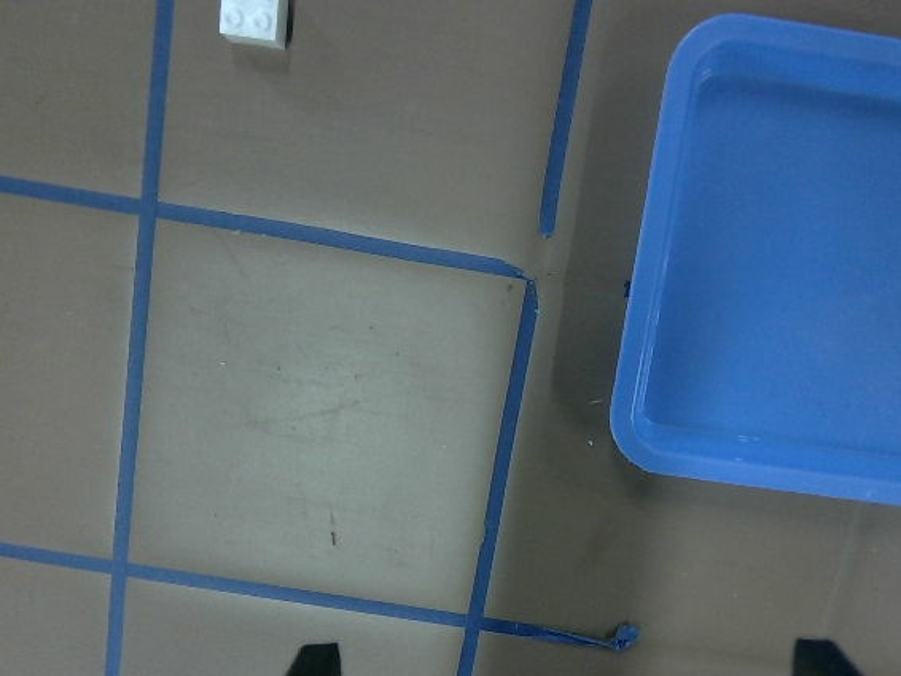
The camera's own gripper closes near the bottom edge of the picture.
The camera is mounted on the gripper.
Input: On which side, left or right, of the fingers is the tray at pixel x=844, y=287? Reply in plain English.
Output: Right, I think.
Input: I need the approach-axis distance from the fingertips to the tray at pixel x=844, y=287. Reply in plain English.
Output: 12.2 inches ahead.
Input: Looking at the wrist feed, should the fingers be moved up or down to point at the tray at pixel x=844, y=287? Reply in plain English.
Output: Looks like up.
